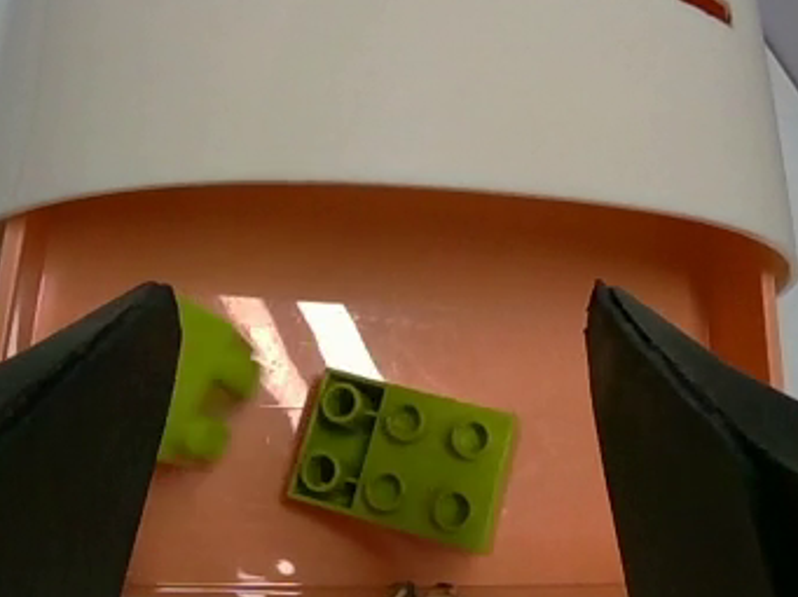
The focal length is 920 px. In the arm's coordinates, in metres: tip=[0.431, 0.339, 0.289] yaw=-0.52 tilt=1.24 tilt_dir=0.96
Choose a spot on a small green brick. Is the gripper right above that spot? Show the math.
Small green brick: pixel (401, 460)
Where the gripper would land: (319, 376)
Offset right in the image ≈ 0.019 m
Offset up in the image ≈ -0.019 m
Image right, in the arm's axes = (cos(yaw), sin(yaw)) = (cos(-0.52), sin(-0.52)) = (0.868, -0.497)
Image up, in the arm's axes = (-sin(yaw), cos(yaw)) = (0.497, 0.868)
Move = offset right × image right + offset up × image up = 0.019 × (0.868, -0.497) + (-0.019) × (0.497, 0.868) = (0.007, -0.026) m
Goal = tip + move = (0.431, 0.339) + (0.007, -0.026) = (0.438, 0.313) m
Length of the move = √(0.007² + (-0.026)²) = 0.027 m
Lined up (within 0.02 m)? 0.027 ≥ 0.02, so no
